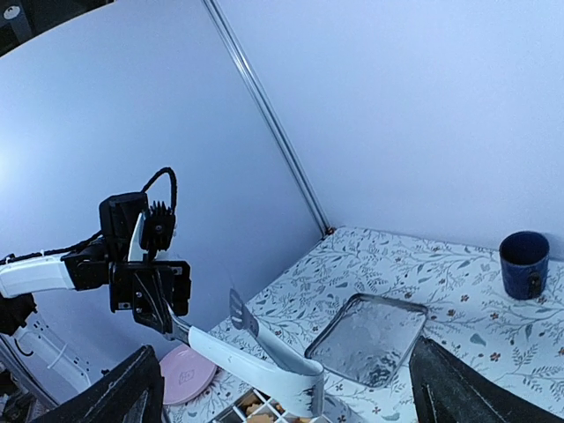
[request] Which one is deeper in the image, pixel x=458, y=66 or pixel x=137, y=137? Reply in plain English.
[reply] For pixel x=137, y=137 versus pixel x=458, y=66, the deeper object is pixel x=137, y=137.
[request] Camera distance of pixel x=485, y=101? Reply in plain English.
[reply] The z-distance from the camera to pixel x=485, y=101 is 398 mm.
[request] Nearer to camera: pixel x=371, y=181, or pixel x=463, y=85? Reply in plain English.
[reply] Weighing pixel x=371, y=181 against pixel x=463, y=85 for camera distance, the nearer is pixel x=463, y=85.
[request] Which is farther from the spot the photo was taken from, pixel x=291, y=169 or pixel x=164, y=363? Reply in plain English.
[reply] In terms of distance to the camera, between pixel x=291, y=169 and pixel x=164, y=363 the larger belongs to pixel x=291, y=169.
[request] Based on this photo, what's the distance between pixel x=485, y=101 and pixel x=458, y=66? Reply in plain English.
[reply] The real-world distance between pixel x=485, y=101 and pixel x=458, y=66 is approximately 73 mm.
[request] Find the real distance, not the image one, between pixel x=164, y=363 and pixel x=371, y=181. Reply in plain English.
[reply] The distance separating pixel x=164, y=363 and pixel x=371, y=181 is roughly 698 mm.
